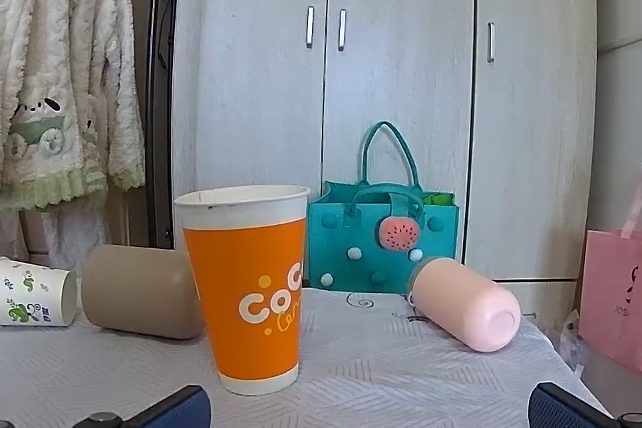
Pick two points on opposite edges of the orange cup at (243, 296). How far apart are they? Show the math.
Actual size ~ 14.8 cm
Edges: (243, 186), (243, 394)
Apparent size = 394 - 186 = 208 px
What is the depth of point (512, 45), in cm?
107.3
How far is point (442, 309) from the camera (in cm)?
43.9
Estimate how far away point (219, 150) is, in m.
1.064
